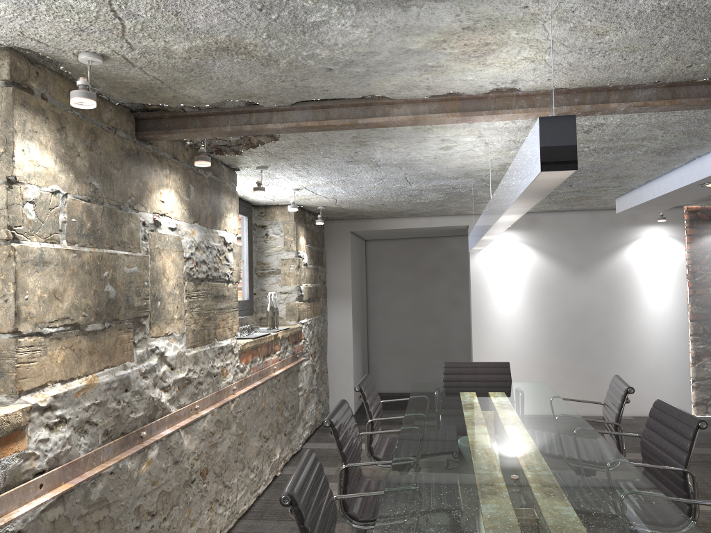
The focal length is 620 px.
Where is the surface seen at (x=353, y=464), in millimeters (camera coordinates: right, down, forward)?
(-7, 831, 2582)

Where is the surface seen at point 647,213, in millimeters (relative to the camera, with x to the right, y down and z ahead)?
(3023, -550, 6376)

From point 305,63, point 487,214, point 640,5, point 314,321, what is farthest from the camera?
point 314,321

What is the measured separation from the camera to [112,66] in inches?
80.2

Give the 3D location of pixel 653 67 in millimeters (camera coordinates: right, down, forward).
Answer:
(1050, -700, 2167)

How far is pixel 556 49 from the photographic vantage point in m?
1.97

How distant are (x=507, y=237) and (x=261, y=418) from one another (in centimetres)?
352

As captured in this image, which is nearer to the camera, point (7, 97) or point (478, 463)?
point (7, 97)

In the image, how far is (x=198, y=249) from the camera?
3.19 m

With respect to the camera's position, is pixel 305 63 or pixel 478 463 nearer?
pixel 305 63

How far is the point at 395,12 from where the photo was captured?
5.50 feet

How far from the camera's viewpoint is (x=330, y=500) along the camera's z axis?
6.88ft

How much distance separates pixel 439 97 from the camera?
8.03ft

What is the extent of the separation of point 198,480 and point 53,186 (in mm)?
1760

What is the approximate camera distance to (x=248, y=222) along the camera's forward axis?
5.28 metres

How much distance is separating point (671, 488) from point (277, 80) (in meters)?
2.31

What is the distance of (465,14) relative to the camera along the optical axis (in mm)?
1705

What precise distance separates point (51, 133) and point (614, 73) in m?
1.96

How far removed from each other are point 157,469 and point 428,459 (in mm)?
1181

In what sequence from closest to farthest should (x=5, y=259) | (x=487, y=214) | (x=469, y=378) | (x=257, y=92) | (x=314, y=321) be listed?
(x=5, y=259)
(x=257, y=92)
(x=487, y=214)
(x=469, y=378)
(x=314, y=321)

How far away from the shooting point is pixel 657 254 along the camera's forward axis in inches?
250

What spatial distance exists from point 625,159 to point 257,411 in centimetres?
286

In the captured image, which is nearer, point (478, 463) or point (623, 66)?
point (623, 66)
